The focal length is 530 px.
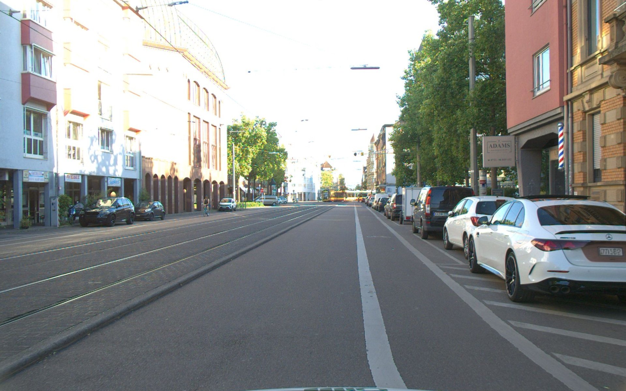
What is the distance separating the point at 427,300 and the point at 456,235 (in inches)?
270

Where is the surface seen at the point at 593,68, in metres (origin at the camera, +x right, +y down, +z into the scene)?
(8.13, -3.49, 15.54)

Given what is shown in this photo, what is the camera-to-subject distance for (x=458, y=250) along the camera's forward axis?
14603 mm

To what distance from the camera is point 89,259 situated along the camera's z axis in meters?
12.5

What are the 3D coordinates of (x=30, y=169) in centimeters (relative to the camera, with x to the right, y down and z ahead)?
(-1580, -119, 2887)

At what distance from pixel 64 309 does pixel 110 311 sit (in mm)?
786

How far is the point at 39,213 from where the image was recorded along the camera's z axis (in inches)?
1298

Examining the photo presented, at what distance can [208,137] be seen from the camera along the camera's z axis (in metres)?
64.9

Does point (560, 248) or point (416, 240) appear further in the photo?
point (416, 240)

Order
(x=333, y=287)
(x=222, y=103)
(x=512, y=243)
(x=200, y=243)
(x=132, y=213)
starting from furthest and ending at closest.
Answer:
(x=222, y=103) > (x=132, y=213) > (x=200, y=243) > (x=333, y=287) > (x=512, y=243)

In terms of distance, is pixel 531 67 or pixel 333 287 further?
pixel 531 67

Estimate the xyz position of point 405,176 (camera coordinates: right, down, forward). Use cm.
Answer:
(1144, -202, 6889)

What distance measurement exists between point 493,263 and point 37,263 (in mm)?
10120

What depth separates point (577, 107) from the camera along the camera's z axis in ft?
54.2

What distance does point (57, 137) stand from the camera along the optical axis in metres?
31.6

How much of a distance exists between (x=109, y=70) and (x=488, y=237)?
117 ft

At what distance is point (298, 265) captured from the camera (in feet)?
37.8

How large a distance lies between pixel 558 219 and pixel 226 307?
462 cm

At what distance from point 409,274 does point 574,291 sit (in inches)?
154

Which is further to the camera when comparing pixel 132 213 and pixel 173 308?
pixel 132 213

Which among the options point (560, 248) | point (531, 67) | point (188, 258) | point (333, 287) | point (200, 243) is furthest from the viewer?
point (531, 67)

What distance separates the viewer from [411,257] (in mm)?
13099

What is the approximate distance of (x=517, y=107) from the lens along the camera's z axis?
21.7 meters
